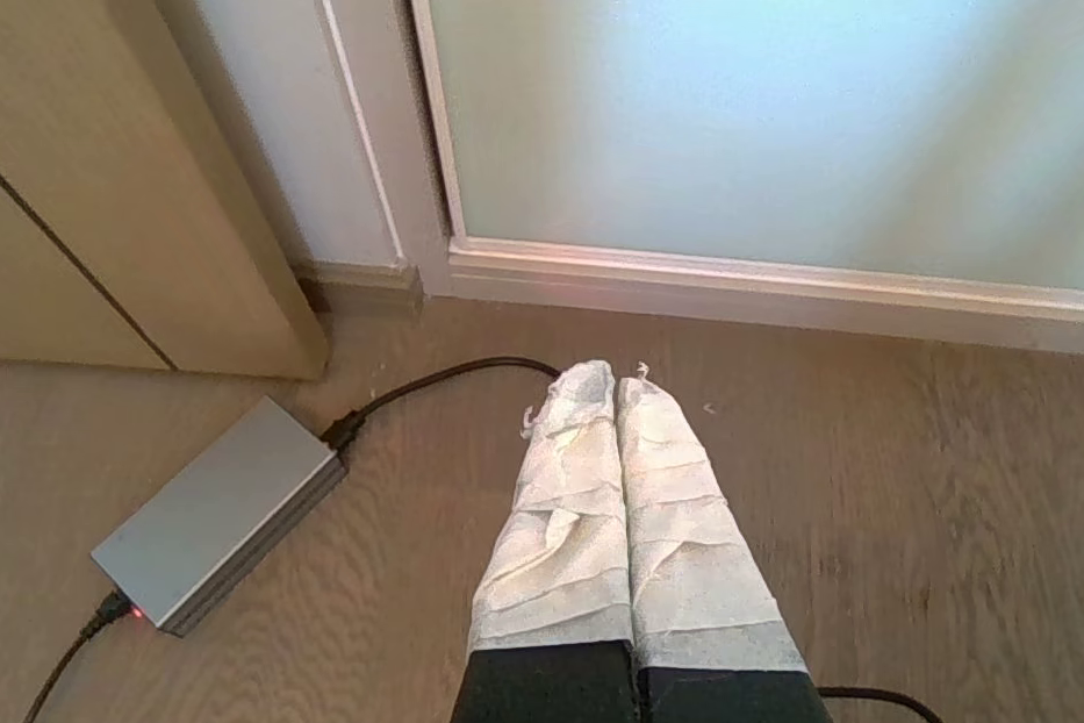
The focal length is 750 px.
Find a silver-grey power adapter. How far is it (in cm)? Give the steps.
Location: (191, 543)
Opposite edges: (131, 599), (311, 433)
Apparent size = √((311 - 131)² + (599 - 433)²) = 245 px
Physical size ≈ 21.7 cm
Distance = focal length · physical size / apparent size = 750 · 21.7 / 245 = 66.4 cm
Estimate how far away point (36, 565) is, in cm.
74.7
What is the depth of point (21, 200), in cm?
55.5
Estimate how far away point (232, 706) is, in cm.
68.3
